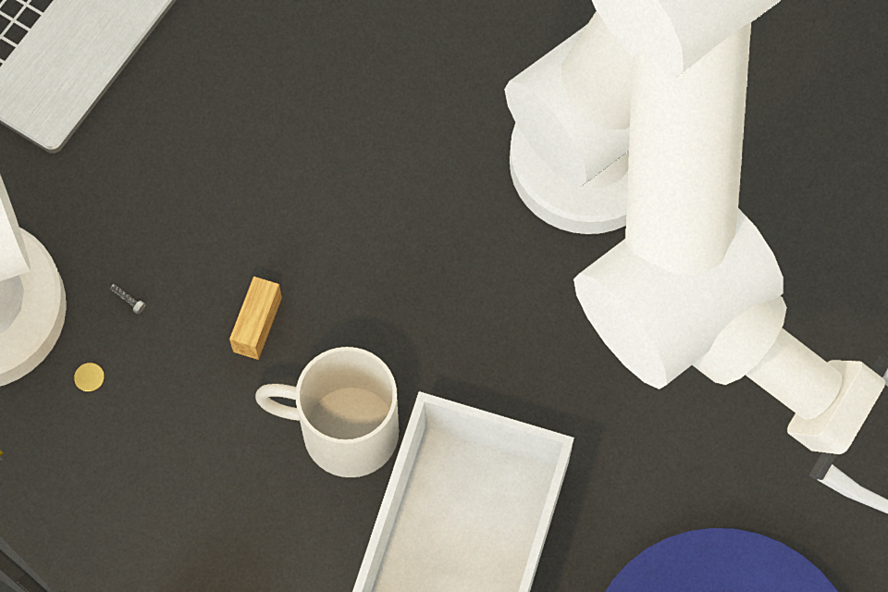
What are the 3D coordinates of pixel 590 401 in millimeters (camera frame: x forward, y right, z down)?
(1736, 123, 89)

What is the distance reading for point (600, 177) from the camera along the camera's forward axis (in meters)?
1.74

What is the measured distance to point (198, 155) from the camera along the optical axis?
5.951 ft

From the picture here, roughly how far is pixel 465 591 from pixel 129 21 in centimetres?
59.2

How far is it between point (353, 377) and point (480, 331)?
0.12m

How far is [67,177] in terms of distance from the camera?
5.927 feet

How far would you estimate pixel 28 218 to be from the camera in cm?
179.3

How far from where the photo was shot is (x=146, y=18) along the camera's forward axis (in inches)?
72.72

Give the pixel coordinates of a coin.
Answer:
(89, 376)

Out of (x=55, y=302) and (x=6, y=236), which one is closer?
(x=6, y=236)

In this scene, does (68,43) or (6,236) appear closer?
(6,236)

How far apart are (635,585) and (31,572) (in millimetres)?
478

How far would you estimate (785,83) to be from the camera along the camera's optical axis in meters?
1.84

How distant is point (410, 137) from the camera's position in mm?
1821

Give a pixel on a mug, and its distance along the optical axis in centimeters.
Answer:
(342, 411), 172.9 centimeters

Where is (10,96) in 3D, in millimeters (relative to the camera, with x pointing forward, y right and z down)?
(1820, -380, -175)

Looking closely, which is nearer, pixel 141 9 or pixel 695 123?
pixel 695 123

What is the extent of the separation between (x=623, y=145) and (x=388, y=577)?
1.304 feet

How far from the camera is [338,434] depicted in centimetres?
172.2
